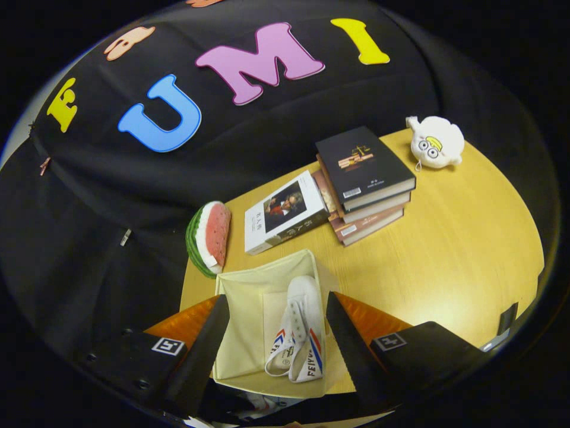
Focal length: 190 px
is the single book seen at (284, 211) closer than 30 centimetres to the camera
No
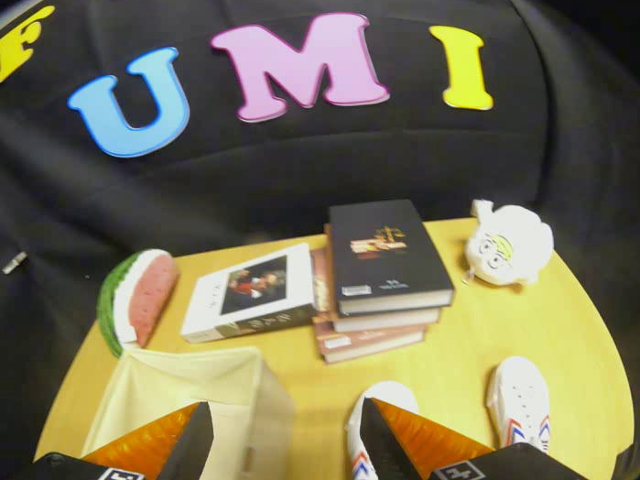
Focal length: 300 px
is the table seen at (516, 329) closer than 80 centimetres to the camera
Yes
